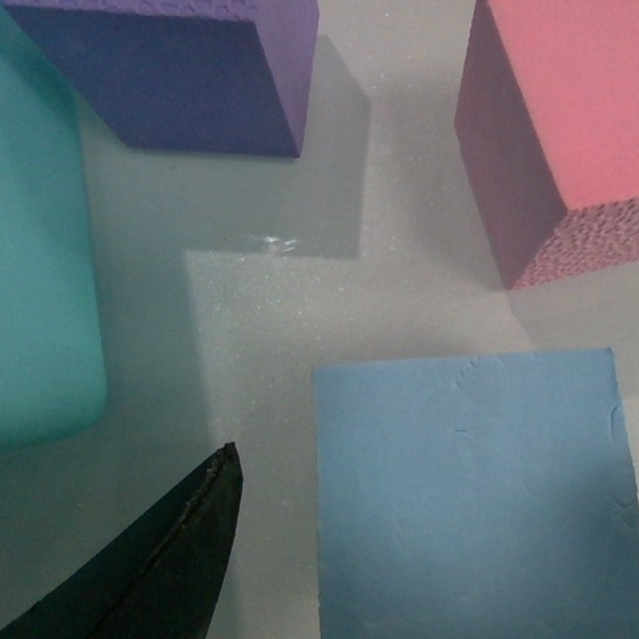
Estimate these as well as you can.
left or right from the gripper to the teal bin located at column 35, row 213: Left.
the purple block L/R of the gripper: Left.
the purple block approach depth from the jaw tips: 3.0 in.
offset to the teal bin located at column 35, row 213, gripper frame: 4.0 in to the left, then 1.1 in up, then 2.2 in forward.
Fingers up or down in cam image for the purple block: Up.
